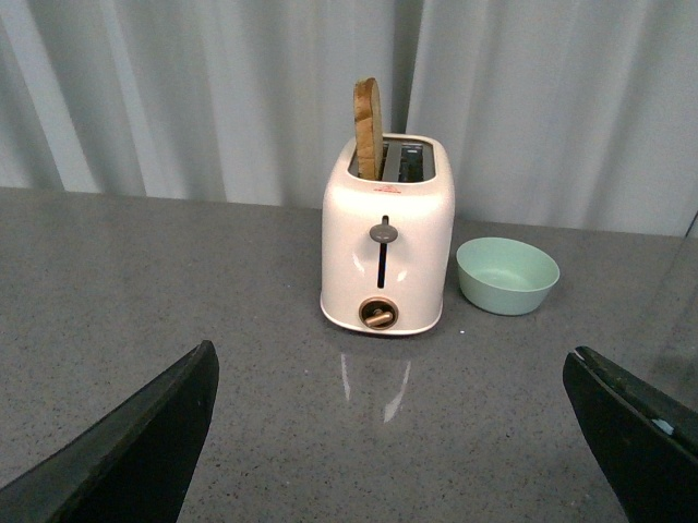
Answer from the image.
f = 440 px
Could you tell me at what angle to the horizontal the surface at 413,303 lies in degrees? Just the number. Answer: 90
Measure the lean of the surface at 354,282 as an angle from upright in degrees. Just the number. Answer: 1
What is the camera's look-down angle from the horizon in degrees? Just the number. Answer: 31
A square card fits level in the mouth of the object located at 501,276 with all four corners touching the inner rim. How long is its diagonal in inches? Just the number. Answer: 4
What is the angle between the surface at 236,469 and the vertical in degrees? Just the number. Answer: 90
